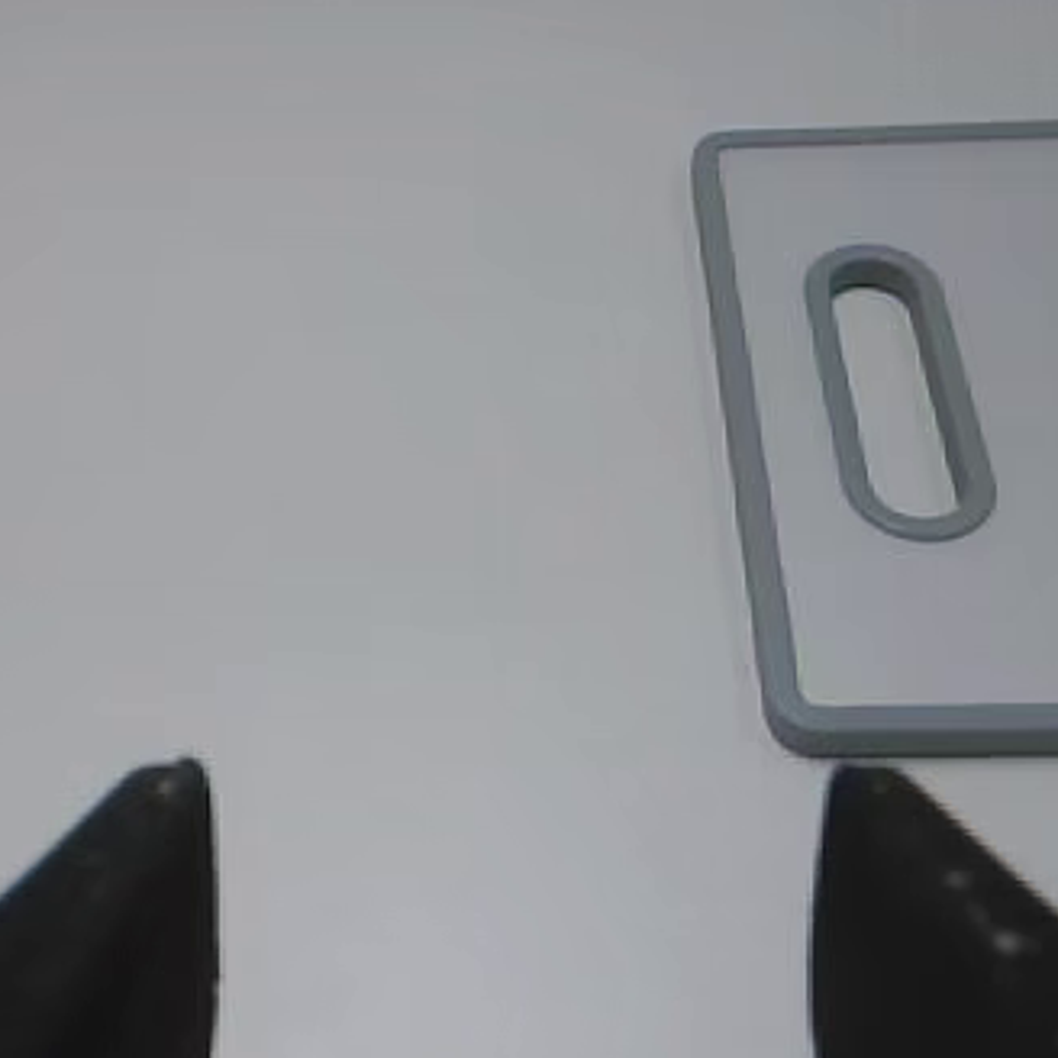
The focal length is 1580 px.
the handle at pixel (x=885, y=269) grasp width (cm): 4
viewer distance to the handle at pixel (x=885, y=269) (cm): 47
